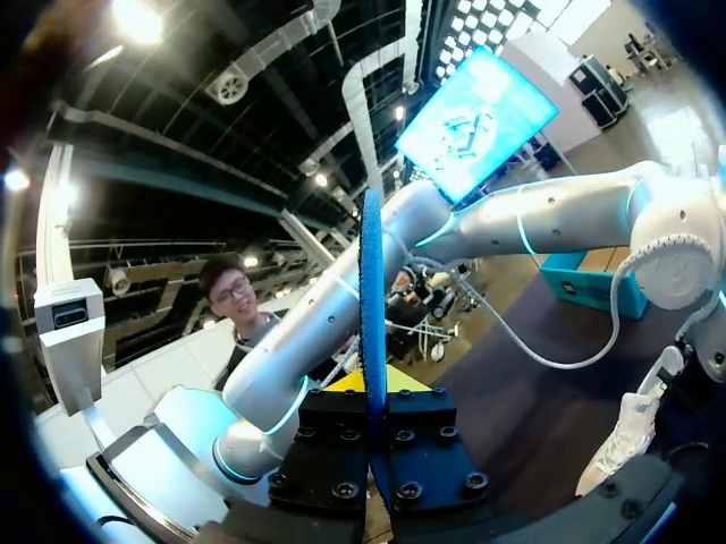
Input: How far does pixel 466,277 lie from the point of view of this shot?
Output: 397.8 centimetres
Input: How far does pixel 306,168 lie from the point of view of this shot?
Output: 526.7 centimetres
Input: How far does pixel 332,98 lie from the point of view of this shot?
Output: 403.3 centimetres
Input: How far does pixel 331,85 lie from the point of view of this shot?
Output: 369.3 centimetres
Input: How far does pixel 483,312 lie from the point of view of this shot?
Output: 263.0 centimetres
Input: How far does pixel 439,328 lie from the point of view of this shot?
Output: 310.5 centimetres
